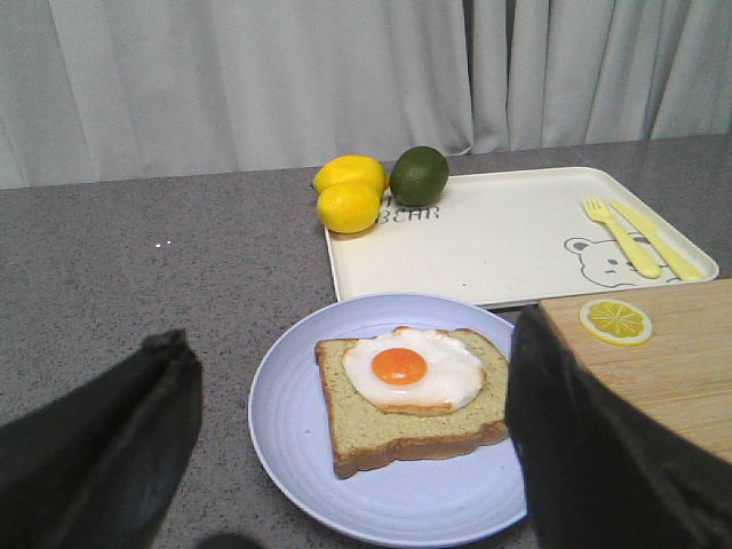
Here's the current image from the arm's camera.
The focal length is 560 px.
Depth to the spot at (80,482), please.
About 0.072 metres
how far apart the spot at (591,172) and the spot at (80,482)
About 0.759 metres
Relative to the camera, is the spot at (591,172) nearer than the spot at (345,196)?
No
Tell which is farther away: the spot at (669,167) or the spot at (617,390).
The spot at (669,167)
